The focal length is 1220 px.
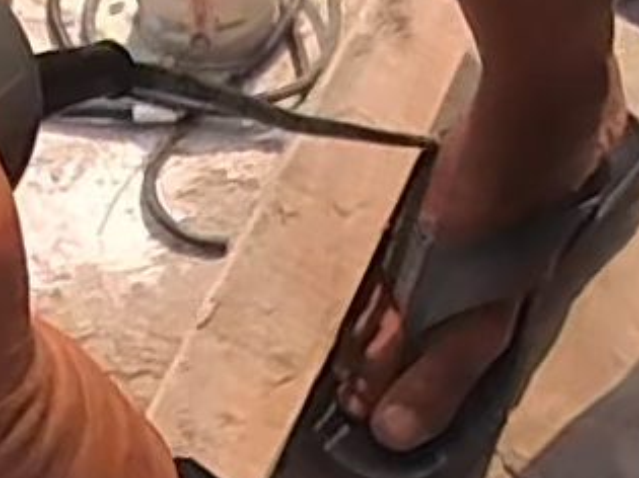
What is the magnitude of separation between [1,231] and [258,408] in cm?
35.1

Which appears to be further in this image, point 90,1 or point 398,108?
point 90,1

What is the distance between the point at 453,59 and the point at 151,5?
6.67 inches

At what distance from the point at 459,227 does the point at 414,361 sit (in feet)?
0.206

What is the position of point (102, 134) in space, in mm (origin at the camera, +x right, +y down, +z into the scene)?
(-115, -55, 647)

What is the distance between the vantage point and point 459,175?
0.544 meters

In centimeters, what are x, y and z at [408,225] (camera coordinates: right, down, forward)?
(4.1, -0.6, 56.4)

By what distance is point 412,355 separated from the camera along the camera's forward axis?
545mm

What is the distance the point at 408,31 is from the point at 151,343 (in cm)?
19.5

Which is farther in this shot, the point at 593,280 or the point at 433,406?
the point at 593,280

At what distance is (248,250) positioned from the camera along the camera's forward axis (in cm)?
52.5

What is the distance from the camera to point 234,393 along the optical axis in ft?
1.644

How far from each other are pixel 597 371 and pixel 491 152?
0.126m

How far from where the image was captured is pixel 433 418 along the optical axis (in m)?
0.540

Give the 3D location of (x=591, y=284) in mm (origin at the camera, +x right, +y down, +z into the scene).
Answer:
(136, 23, 613)

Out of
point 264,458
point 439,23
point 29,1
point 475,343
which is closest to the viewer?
point 264,458

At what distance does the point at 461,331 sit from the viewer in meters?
0.543

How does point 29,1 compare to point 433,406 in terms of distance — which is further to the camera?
point 29,1

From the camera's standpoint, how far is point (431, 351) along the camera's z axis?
0.536 meters

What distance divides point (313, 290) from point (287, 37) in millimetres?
215

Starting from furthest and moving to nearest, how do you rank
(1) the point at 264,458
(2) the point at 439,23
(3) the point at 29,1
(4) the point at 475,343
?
1. (3) the point at 29,1
2. (2) the point at 439,23
3. (4) the point at 475,343
4. (1) the point at 264,458

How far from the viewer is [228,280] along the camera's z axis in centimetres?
51.6

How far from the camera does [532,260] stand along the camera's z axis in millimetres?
563
